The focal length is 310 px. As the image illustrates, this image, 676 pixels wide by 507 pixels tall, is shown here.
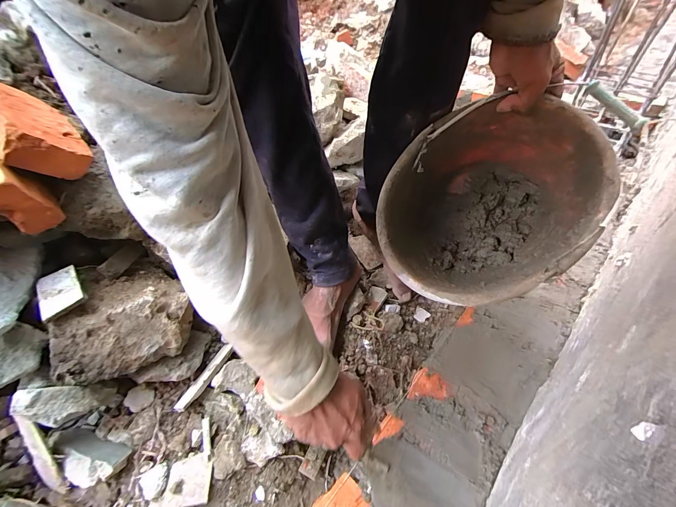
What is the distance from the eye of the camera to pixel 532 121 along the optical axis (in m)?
0.429

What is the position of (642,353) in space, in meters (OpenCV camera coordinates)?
(0.221, 0.072, 0.224)

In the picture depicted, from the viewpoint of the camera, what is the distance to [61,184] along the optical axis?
377mm

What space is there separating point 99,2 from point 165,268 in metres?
0.406

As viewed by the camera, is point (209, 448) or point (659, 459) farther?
point (209, 448)

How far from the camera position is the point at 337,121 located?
64.6cm

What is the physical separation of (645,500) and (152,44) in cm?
33.8

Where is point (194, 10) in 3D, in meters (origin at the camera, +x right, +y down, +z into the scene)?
(-0.085, -0.145, 0.184)

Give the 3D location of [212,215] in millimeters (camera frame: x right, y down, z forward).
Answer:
(-100, -30, 246)

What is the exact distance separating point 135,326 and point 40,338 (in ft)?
0.338

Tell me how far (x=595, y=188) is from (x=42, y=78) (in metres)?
0.785

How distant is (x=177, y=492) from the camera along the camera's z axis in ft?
1.259

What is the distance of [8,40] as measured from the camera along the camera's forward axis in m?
0.448

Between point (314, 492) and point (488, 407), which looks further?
point (488, 407)

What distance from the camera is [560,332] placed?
0.567m

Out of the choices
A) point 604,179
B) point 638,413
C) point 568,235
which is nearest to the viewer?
point 638,413

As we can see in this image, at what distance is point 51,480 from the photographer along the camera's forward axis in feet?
1.339

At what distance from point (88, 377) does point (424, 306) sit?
1.777ft

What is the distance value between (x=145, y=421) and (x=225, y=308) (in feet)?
0.902

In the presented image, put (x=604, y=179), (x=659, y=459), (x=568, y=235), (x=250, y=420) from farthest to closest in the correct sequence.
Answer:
(x=250, y=420)
(x=568, y=235)
(x=604, y=179)
(x=659, y=459)

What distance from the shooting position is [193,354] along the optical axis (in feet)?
1.516

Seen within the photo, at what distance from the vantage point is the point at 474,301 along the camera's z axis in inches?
16.21
